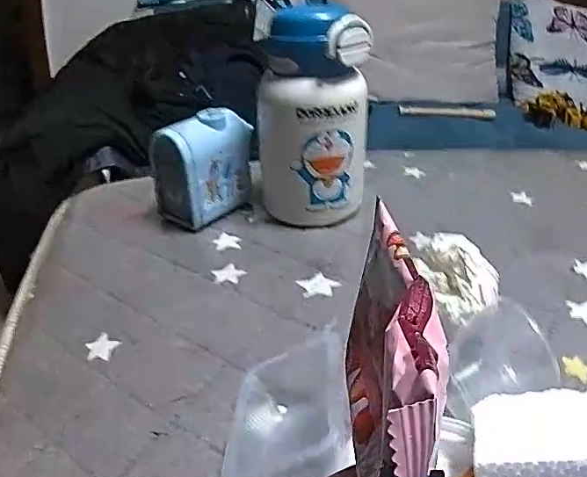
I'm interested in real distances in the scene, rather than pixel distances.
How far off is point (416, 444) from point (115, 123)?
1276 mm

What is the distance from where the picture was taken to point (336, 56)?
0.376 meters

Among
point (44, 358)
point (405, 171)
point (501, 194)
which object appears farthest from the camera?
point (405, 171)

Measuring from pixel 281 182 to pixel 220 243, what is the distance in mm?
69

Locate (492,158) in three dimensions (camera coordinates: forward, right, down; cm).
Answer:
(56.9, 21.5, -9.4)

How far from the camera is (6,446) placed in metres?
0.274

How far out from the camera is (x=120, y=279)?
0.404m

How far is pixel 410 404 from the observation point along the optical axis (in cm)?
11.1

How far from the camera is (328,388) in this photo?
0.969 feet

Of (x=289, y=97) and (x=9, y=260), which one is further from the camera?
(x=9, y=260)

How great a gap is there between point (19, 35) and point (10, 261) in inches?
116.31

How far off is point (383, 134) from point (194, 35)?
637 mm

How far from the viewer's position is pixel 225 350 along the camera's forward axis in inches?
12.98

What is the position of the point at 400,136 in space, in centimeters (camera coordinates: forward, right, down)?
(150.1, 29.1, -29.4)

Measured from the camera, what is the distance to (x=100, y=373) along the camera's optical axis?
0.320 meters

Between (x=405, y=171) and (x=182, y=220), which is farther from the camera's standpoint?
(x=405, y=171)

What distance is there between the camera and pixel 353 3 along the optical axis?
1.699 metres

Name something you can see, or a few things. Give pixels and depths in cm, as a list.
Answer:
- tabletop [125,368]: 32.3 cm
